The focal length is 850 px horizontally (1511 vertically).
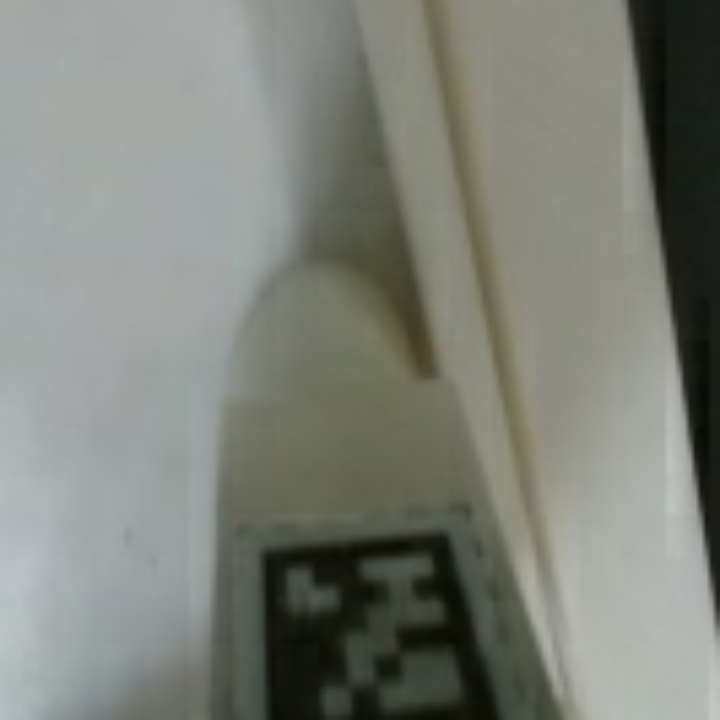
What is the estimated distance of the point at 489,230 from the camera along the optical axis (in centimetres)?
11.0

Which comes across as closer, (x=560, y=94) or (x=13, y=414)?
(x=560, y=94)

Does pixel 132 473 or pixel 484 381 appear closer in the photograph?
pixel 484 381

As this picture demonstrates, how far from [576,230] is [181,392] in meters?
0.063

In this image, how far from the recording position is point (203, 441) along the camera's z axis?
0.138 m

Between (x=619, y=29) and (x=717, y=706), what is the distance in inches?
2.42

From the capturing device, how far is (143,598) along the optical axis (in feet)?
0.467

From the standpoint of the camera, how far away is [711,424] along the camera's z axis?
0.152 meters

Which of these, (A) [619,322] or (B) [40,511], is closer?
(A) [619,322]

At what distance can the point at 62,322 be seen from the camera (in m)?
0.131

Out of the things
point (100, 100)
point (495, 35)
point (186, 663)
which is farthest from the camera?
point (186, 663)

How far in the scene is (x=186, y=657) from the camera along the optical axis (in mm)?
145

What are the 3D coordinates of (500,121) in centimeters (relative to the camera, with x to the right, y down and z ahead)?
(1.7, -1.6, 10.7)

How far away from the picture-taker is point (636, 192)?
0.111 meters

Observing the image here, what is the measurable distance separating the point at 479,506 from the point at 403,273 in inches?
2.11

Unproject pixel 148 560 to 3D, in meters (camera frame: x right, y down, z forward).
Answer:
(-0.035, 0.019, 0.141)

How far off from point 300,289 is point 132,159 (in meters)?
0.027

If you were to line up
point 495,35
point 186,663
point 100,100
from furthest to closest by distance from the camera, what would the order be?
point 186,663 → point 100,100 → point 495,35

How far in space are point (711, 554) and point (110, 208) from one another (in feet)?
0.363

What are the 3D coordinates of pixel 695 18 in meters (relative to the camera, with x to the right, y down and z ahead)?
(0.052, -0.030, 0.137)

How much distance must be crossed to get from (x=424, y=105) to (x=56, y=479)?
6.9 cm

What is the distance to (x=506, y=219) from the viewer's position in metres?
0.109

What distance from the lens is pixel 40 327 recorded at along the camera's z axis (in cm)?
13.1
